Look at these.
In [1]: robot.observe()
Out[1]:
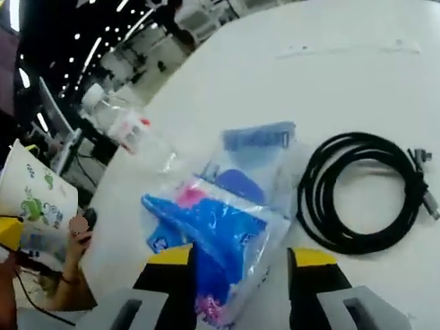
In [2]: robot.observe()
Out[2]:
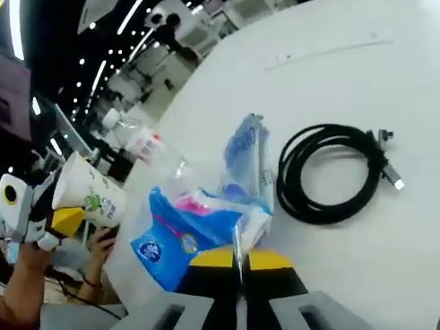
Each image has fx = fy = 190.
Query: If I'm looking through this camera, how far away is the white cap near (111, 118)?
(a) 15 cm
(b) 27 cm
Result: b
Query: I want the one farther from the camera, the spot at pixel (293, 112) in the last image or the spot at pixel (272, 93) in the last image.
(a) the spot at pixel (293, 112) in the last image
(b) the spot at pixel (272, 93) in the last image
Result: b
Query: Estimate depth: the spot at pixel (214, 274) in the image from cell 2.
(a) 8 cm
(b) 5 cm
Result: a
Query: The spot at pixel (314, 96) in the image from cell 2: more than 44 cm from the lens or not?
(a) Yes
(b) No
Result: b
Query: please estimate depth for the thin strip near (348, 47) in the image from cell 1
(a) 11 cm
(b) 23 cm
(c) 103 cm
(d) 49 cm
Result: b
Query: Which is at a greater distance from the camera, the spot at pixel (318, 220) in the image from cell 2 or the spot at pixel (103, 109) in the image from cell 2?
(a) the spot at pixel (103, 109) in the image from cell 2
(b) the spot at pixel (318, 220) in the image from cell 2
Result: a
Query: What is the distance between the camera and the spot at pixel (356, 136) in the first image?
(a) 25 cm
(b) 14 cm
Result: b
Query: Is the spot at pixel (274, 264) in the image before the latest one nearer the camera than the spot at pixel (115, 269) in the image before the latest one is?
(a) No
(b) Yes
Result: b
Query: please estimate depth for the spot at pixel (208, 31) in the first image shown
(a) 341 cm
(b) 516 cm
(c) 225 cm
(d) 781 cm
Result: c
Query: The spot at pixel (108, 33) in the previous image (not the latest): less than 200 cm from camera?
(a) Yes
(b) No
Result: b
